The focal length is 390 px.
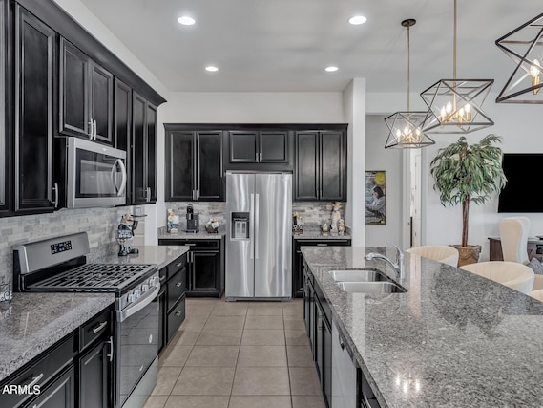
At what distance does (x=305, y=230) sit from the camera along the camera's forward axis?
5695 millimetres

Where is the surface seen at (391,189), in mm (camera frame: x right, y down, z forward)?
(2370, -281, 7562)

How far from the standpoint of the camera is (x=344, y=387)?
1721mm

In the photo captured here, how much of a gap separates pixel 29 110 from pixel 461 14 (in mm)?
3257

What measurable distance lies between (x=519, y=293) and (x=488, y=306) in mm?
387

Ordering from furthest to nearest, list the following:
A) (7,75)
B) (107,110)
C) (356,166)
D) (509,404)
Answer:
(356,166), (107,110), (7,75), (509,404)

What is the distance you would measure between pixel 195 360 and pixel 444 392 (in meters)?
2.70

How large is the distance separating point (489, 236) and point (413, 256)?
316 cm

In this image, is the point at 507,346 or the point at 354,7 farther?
the point at 354,7

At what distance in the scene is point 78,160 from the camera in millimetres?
2303

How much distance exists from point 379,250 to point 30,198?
113 inches

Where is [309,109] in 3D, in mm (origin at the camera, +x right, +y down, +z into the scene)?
(567, -1398, 5705)

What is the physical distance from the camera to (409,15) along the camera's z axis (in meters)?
3.21

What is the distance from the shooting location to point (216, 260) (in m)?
5.23

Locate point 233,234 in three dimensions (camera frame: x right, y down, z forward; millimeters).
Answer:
(-508, 408, 5167)

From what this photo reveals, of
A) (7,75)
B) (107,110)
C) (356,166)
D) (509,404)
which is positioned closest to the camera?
(509,404)

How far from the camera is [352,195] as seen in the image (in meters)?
5.15

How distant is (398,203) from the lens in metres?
7.57

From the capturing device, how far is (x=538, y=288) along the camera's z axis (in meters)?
3.52

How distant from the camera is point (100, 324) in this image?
2.06 m

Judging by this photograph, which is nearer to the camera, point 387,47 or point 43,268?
point 43,268

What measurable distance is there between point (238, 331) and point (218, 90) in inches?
133

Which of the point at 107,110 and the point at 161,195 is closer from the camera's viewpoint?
the point at 107,110
